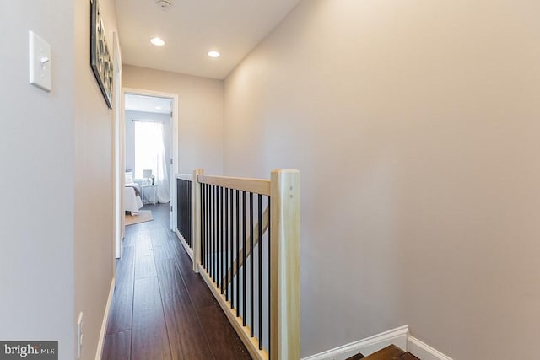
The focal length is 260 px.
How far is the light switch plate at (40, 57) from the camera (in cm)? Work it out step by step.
Endpoints: (30, 30), (49, 91)
Physical size ~ 16.6 cm
Size in pixels = sqrt((49 - 30)**2 + (91 - 30)**2) = 64 px
Depth = focal length * physical size / size in pixels = 260 * 16.6 / 64 = 67.4 cm
